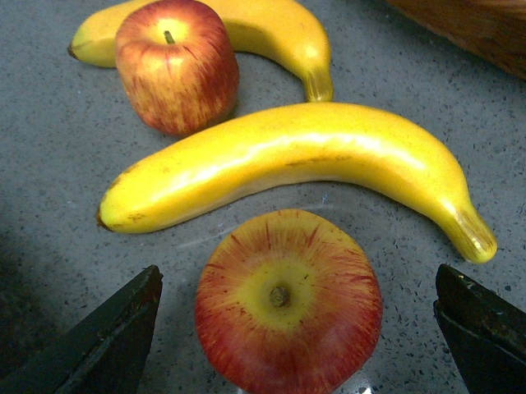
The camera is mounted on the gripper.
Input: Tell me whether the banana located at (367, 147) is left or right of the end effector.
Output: Easy: right.
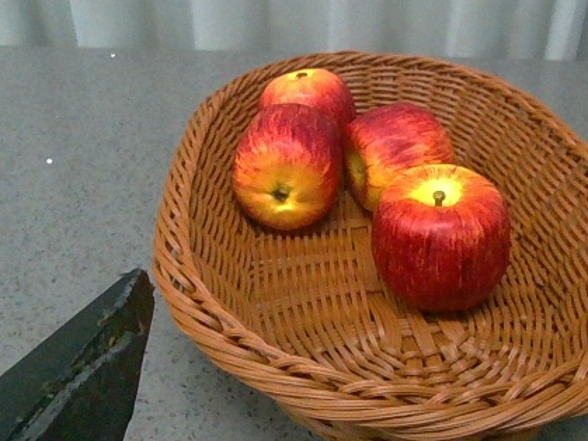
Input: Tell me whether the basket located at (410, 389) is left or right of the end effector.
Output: Easy: right.
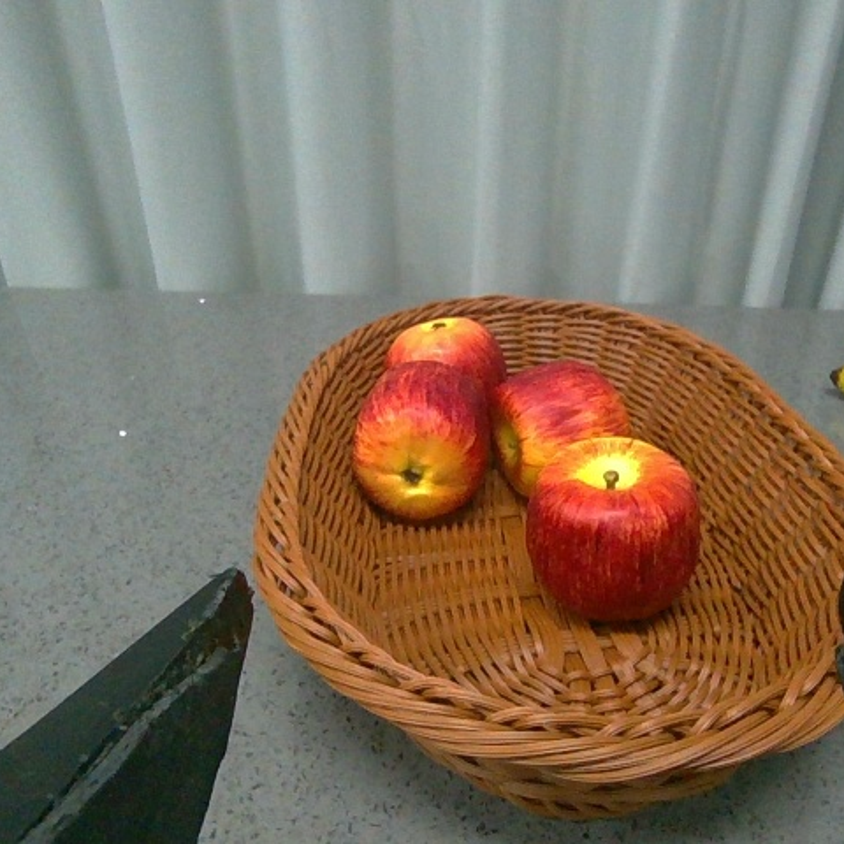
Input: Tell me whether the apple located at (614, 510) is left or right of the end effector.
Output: Easy: right.
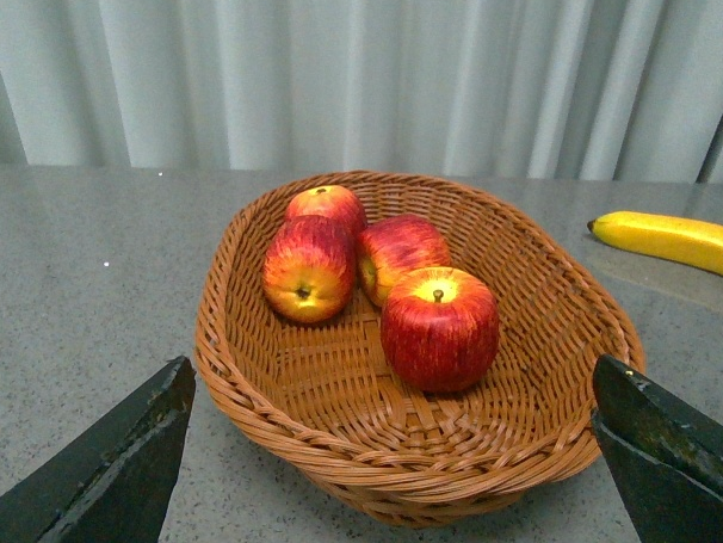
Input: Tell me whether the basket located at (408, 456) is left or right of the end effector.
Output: Easy: right.
